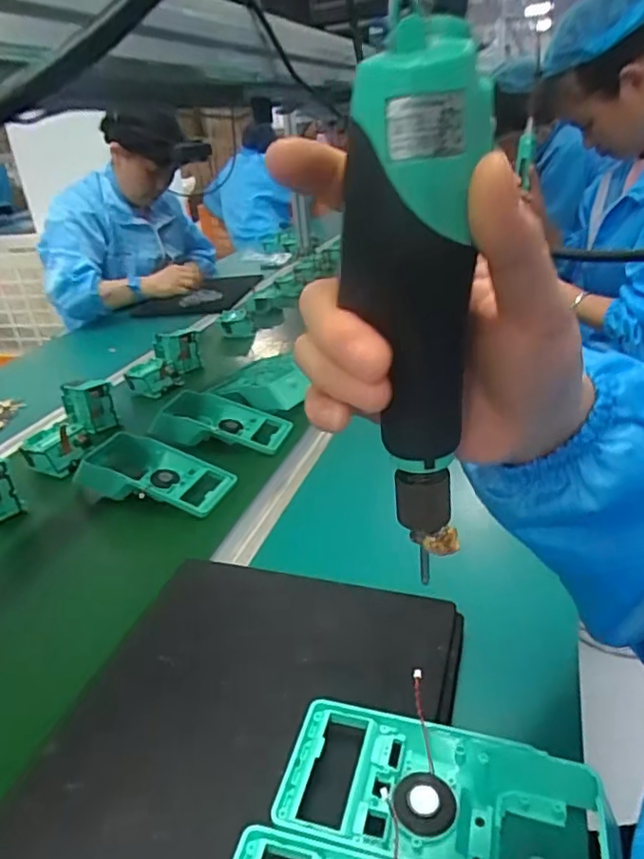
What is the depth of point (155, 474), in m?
0.698
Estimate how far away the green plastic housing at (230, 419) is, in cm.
83.3
